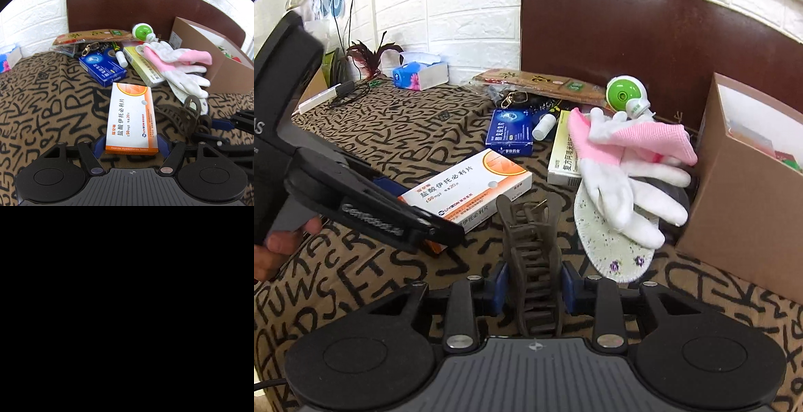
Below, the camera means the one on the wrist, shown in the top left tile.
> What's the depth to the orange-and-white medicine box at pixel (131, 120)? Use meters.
0.15 m
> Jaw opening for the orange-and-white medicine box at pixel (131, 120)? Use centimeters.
6 cm
